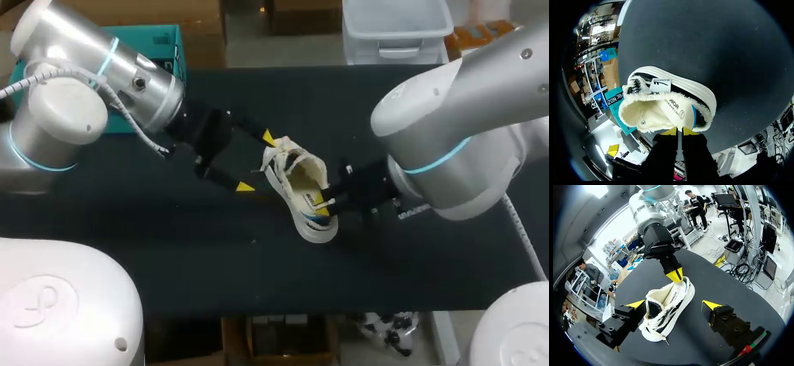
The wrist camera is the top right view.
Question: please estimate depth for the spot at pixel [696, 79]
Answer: About 140 mm from the camera.

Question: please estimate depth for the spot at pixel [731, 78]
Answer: About 102 mm from the camera.

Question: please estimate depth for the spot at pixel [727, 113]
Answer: About 128 mm from the camera.

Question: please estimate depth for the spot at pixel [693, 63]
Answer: About 130 mm from the camera.

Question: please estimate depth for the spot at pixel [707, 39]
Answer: About 97 mm from the camera.

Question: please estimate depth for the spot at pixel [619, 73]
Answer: About 411 mm from the camera.

